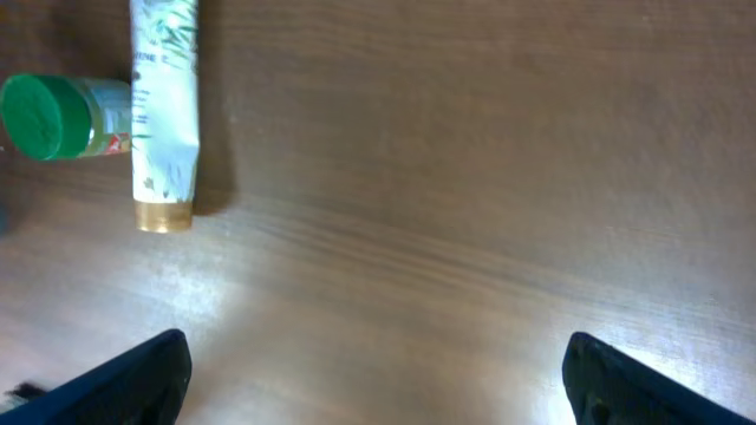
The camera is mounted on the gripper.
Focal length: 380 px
lateral and vertical end effector move to the green-lidded jar at pixel (66, 113) (cm; use signs: + is left and down) = +24.1, -1.7
Euclidean distance to the green lid at pixel (43, 105) from fingertips (cm) = 34.5
the green-lidded jar at pixel (66, 113) forward offset from the gripper tips along the tool axis (cm) = 22.7
